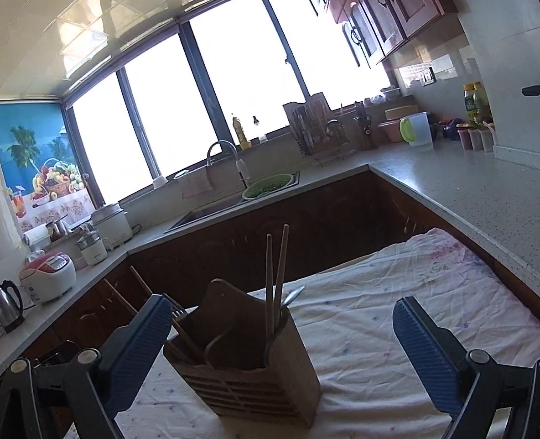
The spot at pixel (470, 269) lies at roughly 38 centimeters from the camera.
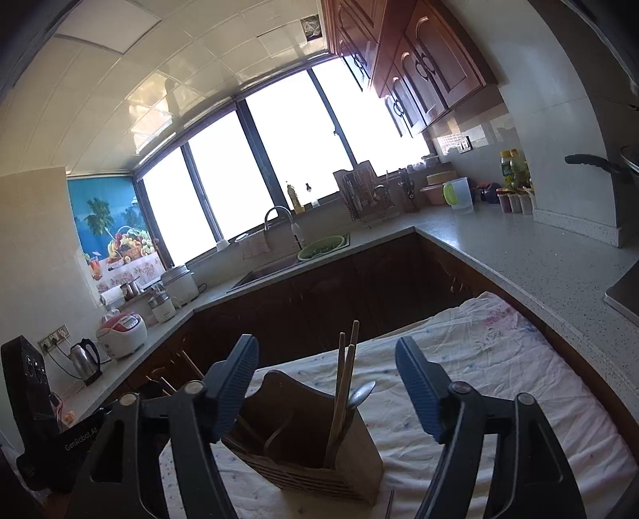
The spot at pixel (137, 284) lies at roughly 157 centimeters from the camera.
